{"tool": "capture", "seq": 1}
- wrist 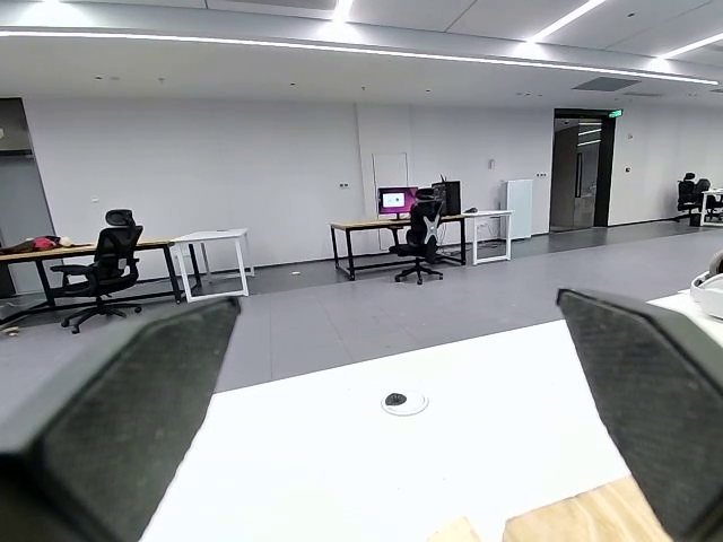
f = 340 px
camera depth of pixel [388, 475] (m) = 0.320
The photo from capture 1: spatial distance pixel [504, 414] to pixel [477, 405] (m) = 0.032
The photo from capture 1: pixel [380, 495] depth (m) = 0.298
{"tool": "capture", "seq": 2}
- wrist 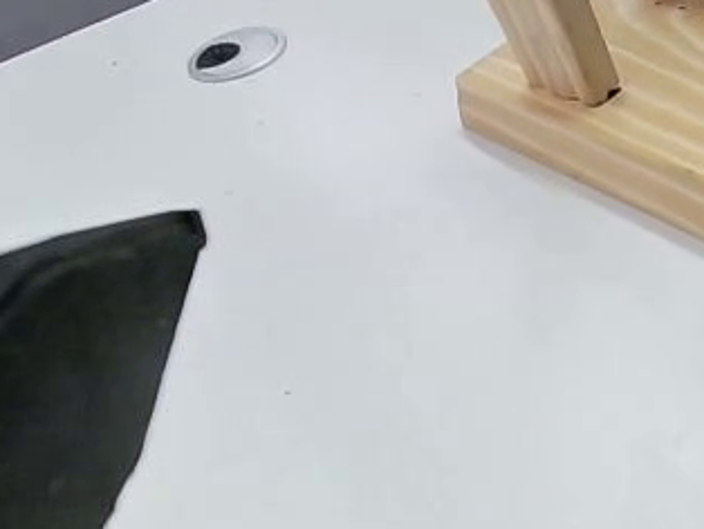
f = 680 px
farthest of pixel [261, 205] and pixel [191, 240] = pixel [261, 205]
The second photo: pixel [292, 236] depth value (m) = 0.290
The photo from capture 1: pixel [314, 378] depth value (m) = 0.500
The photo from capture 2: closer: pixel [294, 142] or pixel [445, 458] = pixel [445, 458]
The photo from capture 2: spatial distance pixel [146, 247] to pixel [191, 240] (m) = 0.010
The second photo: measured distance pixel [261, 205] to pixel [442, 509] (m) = 0.161
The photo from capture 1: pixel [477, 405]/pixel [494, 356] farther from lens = pixel [494, 356]
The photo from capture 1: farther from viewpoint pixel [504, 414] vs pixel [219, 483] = pixel [504, 414]
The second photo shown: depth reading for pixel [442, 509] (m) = 0.198
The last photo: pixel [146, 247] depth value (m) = 0.089
